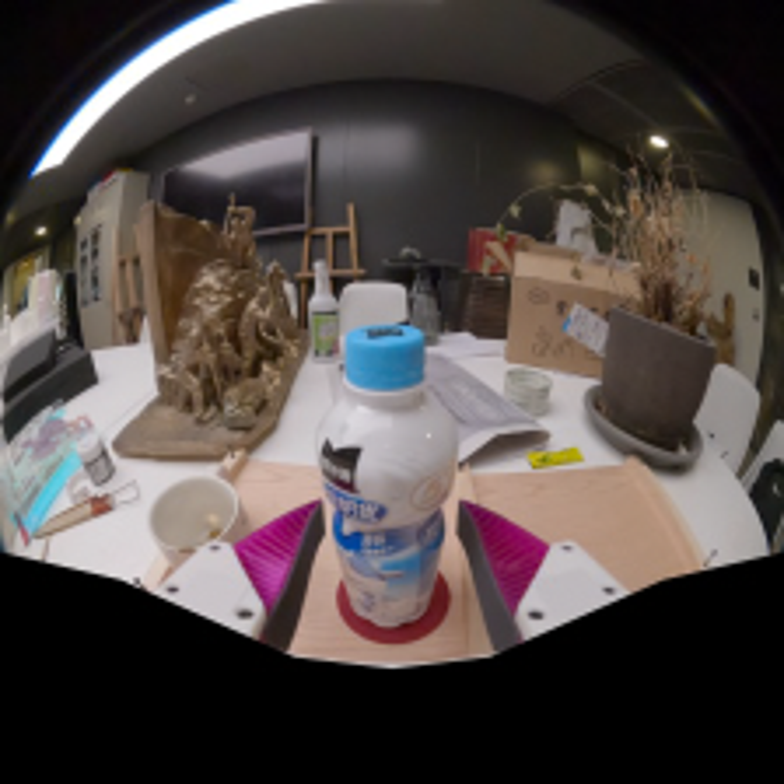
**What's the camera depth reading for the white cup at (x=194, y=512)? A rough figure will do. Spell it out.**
Two hundred twenty-one millimetres

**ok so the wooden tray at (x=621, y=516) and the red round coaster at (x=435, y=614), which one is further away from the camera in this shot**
The wooden tray

